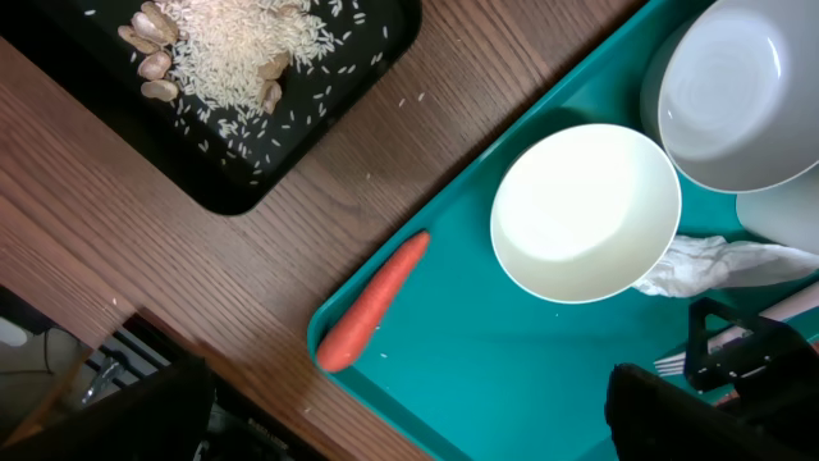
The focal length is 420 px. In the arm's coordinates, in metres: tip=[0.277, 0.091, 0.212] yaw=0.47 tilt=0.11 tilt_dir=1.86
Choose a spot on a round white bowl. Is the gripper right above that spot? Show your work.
Round white bowl: pixel (737, 103)
Where the gripper would land: (404, 174)
Gap right in the image ≈ 0.224 m
Gap up in the image ≈ 0.054 m
Image right, in the arm's axes = (cos(yaw), sin(yaw)) = (cos(0.47), sin(0.47)) = (0.892, 0.453)
Image up, in the arm's axes = (-sin(yaw), cos(yaw)) = (-0.453, 0.892)
Move = gap right × image right + gap up × image up = 0.224 × (0.892, 0.453) + 0.054 × (-0.453, 0.892) = (0.175, 0.150) m
New position = tip + move = (0.277, 0.091) + (0.175, 0.150) = (0.452, 0.241) m
Distance to move = √(0.175² + 0.150²) = 0.230 m
Lined up (within 0.02 m)? 0.230 ≥ 0.02, so no
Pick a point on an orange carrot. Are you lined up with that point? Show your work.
Orange carrot: pixel (346, 341)
Where the gripper would land: (404, 174)
Gap right in the image ≈ -0.043 m
Gap up in the image ≈ -0.122 m
Image right, in the arm's axes = (cos(yaw), sin(yaw)) = (cos(0.47), sin(0.47)) = (0.892, 0.453)
Image up, in the arm's axes = (-sin(yaw), cos(yaw)) = (-0.453, 0.892)
Move = gap right × image right + gap up × image up = -0.043 × (0.892, 0.453) + (-0.122) × (-0.453, 0.892) = (0.017, -0.128) m
New position = tip + move = (0.277, 0.091) + (0.017, -0.128) = (0.294, -0.037) m
Distance to move = √(0.017² + (-0.128)²) = 0.129 m
Lined up (within 0.02 m)? 0.129 ≥ 0.02, so no
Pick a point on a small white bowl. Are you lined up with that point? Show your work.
Small white bowl: pixel (586, 205)
Where the gripper would land: (404, 174)
Gap right in the image ≈ 0.132 m
Gap up in the image ≈ -0.019 m
Image right, in the arm's axes = (cos(yaw), sin(yaw)) = (cos(0.47), sin(0.47)) = (0.892, 0.453)
Image up, in the arm's axes = (-sin(yaw), cos(yaw)) = (-0.453, 0.892)
Move = gap right × image right + gap up × image up = 0.132 × (0.892, 0.453) + (-0.019) × (-0.453, 0.892) = (0.126, 0.043) m
New position = tip + move = (0.277, 0.091) + (0.126, 0.043) = (0.403, 0.134) m
Distance to move = √(0.126² + 0.043²) = 0.133 m
Lined up (within 0.02 m)? 0.133 ≥ 0.02, so no
